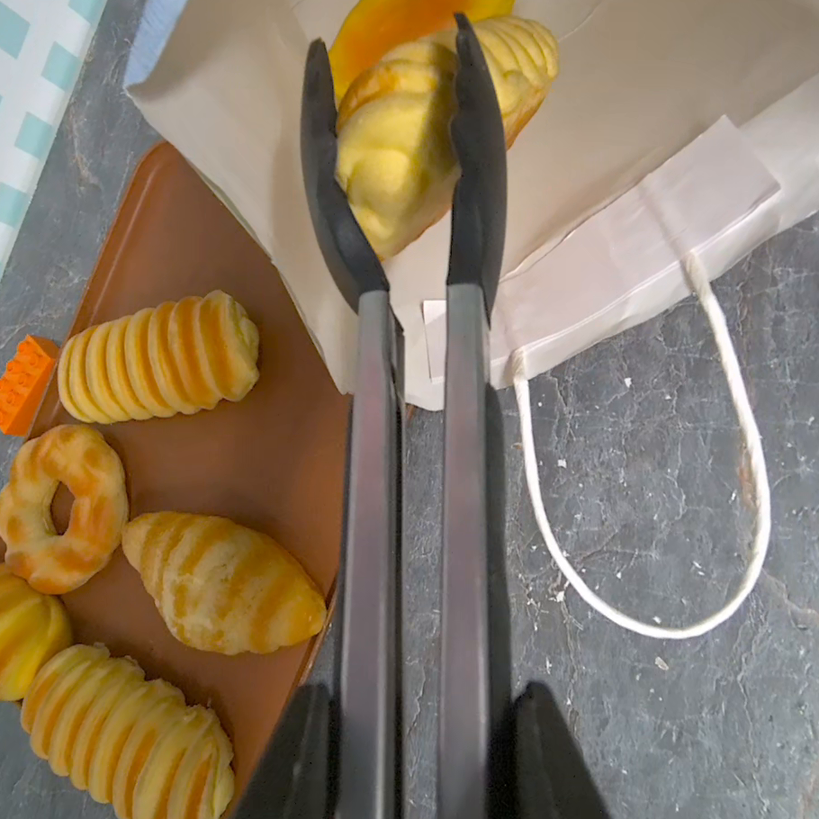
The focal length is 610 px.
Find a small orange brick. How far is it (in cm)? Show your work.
Position in the image: (22, 382)
Edges: (1, 429), (40, 337)
Apparent span = sqrt((40 - 1)^2 + (429 - 337)^2) = 100 px
True span ≈ 6.9 cm
Distance = focal length * true span / apparent span = 610 * 6.9 / 100 = 42.1 cm
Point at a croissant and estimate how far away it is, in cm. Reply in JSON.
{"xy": [221, 580], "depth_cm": 33.4}
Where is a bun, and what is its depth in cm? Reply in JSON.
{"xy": [5, 631], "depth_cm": 38.6}
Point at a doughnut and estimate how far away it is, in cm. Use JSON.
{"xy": [62, 509], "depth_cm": 42.9}
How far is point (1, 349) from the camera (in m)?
0.481
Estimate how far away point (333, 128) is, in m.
0.155
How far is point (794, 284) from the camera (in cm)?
30.0
